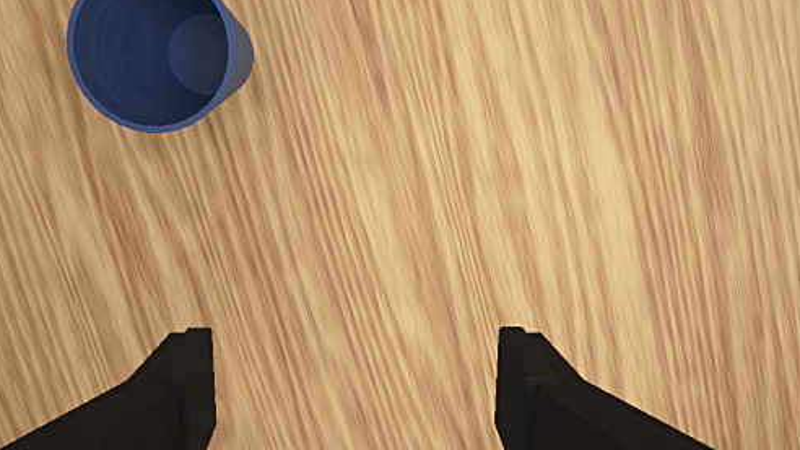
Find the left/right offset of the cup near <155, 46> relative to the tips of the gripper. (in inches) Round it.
left 4 in
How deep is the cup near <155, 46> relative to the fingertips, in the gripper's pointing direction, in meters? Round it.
around 0.18 m
